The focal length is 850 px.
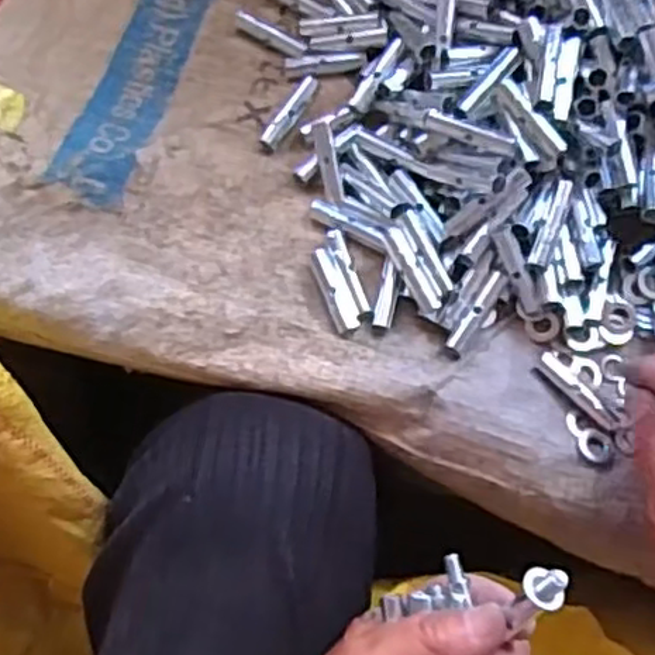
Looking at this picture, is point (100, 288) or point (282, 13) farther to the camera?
point (282, 13)

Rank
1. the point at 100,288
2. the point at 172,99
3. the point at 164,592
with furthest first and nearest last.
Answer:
the point at 172,99 → the point at 100,288 → the point at 164,592

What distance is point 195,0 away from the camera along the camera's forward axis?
0.453 meters

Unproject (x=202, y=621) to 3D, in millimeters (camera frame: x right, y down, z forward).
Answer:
(-52, 119, 345)

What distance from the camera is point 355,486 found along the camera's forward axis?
37.9 cm

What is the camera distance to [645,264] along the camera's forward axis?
401 mm

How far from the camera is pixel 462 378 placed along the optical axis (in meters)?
0.387

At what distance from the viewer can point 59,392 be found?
2.030 ft

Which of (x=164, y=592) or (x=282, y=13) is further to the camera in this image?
(x=282, y=13)

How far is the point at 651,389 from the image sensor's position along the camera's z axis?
1.176ft

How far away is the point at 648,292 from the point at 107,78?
290mm

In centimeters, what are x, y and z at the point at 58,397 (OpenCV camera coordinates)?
(-20.1, 5.2, 61.9)

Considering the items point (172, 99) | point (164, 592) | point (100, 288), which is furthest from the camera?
point (172, 99)

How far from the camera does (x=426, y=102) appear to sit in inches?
16.48

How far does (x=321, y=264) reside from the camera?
401 mm

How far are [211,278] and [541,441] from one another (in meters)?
0.168

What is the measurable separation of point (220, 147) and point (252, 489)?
0.176 meters

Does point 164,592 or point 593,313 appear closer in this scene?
point 164,592

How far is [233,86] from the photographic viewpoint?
0.445 meters

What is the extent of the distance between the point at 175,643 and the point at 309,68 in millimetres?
283

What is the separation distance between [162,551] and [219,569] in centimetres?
2.6

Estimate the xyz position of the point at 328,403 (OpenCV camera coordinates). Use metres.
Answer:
(0.000, 0.034, 0.387)

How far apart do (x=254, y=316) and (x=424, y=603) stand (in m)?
0.145
